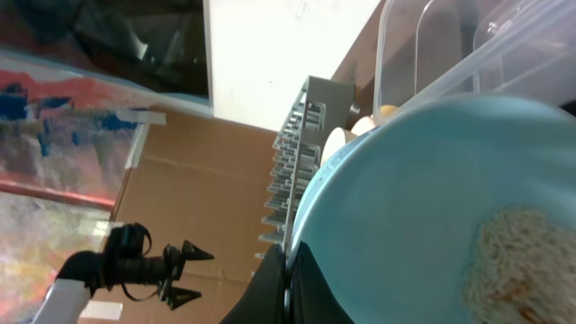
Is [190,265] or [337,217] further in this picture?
[190,265]

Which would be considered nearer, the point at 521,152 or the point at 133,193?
the point at 521,152

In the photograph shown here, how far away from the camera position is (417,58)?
25.4cm

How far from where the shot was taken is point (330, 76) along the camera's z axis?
840 millimetres

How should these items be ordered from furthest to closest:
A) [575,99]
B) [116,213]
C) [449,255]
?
[116,213] → [575,99] → [449,255]

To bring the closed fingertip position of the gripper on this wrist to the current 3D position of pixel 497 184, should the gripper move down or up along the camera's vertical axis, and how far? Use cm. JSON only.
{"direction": "up", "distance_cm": 2.5}

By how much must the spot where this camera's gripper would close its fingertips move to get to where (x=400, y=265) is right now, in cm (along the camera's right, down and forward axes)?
(5.0, 1.0, 3.0)

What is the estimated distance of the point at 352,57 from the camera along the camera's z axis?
0.69m

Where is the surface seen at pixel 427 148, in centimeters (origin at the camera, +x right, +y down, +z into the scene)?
(5.5, -0.5, 11.2)

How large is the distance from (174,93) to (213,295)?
79.9cm

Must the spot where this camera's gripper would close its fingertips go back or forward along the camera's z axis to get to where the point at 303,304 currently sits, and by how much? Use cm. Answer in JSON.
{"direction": "back", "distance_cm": 3.3}

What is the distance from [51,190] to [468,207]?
50.10 inches

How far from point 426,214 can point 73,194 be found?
4.005 feet

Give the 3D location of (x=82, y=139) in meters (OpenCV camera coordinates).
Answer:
(-0.757, -0.078, 1.079)

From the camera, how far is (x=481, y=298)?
129 millimetres

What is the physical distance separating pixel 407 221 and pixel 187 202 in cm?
107.5

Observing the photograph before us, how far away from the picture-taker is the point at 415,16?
262mm

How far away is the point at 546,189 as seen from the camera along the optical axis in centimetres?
11.5

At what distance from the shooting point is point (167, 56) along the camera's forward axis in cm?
102.2

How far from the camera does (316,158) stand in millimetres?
555

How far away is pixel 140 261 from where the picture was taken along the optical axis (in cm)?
61.7

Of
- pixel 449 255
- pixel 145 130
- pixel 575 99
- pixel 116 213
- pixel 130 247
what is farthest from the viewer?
pixel 145 130

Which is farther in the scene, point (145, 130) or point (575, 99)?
point (145, 130)

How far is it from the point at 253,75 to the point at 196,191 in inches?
19.76

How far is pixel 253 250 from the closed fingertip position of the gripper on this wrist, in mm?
1059

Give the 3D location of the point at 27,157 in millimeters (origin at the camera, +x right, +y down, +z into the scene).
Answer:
(-920, -13, 1031)

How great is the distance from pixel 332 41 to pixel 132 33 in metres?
0.68
